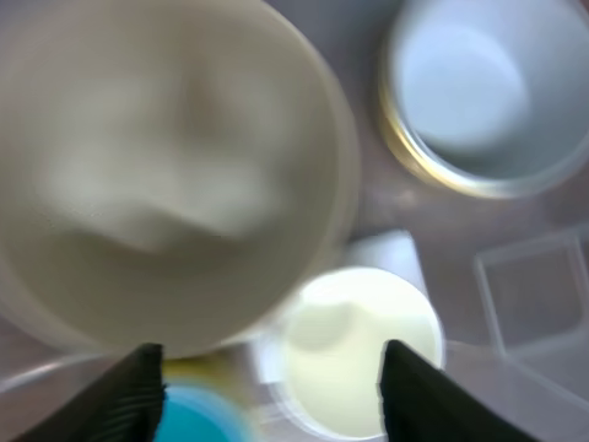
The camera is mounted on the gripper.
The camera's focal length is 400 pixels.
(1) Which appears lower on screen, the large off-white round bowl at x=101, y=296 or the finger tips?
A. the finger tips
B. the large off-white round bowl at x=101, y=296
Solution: A
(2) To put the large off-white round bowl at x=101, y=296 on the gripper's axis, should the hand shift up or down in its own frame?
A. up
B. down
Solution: B
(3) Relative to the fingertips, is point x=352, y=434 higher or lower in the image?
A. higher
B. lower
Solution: B
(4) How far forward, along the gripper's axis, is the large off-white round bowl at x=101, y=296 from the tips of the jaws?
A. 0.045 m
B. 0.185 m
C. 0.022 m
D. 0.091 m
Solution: D
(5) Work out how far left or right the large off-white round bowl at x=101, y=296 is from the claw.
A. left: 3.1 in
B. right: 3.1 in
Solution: A
